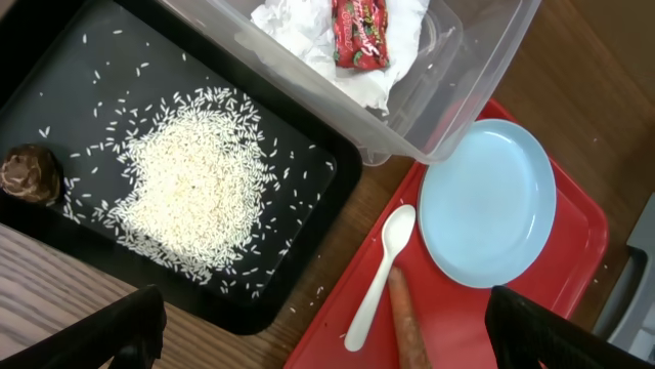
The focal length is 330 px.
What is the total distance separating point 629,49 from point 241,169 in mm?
534

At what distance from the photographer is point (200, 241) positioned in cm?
29.0

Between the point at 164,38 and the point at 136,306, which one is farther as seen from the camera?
the point at 164,38

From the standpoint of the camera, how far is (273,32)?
276mm

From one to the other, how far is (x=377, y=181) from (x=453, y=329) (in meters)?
0.198

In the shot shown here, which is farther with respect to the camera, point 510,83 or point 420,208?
point 510,83

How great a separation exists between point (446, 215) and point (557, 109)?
208 mm

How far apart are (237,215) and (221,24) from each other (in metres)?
0.158

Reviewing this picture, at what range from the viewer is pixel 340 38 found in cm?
29.7

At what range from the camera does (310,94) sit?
26.1 centimetres

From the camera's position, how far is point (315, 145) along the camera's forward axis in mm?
318

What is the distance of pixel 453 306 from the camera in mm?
379

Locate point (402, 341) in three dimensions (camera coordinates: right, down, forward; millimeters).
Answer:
(77, 160, 339)

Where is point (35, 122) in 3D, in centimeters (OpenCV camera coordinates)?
(-22.5, -4.8, 25.2)

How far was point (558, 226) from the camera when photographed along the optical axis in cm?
42.0

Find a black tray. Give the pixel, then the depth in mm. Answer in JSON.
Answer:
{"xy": [306, 214], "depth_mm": 321}

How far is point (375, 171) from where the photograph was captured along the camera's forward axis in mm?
343
